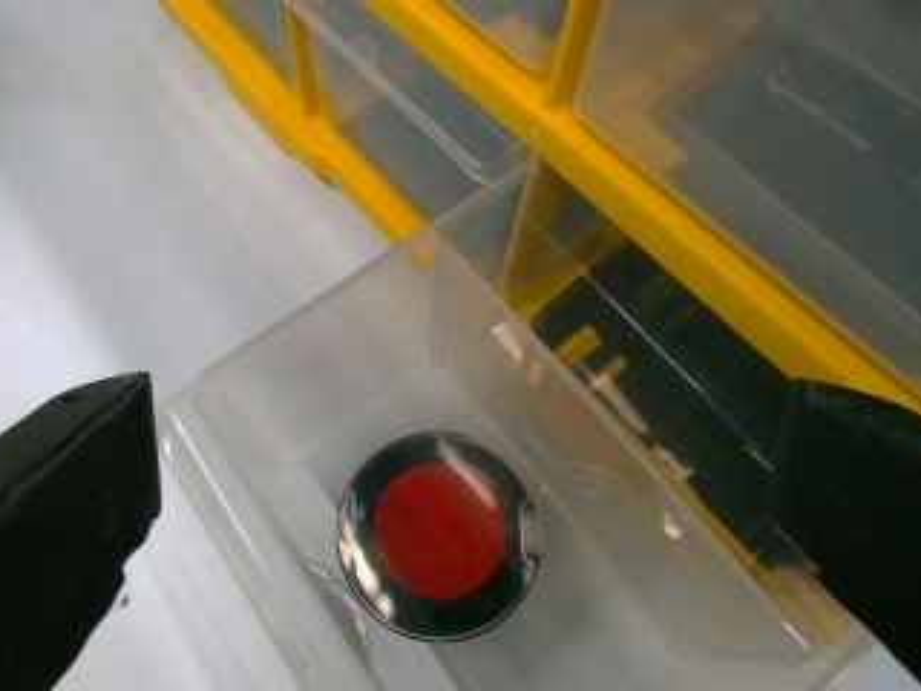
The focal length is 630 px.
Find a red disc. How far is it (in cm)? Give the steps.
Location: (438, 522)
Edge pixels: (440, 464), (440, 597)
Span in pixels = 597 - 464 = 133 px
Real span ≈ 3.9 cm
Distance = focal length × real span / span in pixels = 630 × 3.9 / 133 = 18.5 cm
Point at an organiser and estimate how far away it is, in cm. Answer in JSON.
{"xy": [415, 364], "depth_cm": 24.1}
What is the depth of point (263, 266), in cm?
26.7
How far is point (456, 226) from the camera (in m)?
0.156
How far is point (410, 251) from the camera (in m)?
0.152
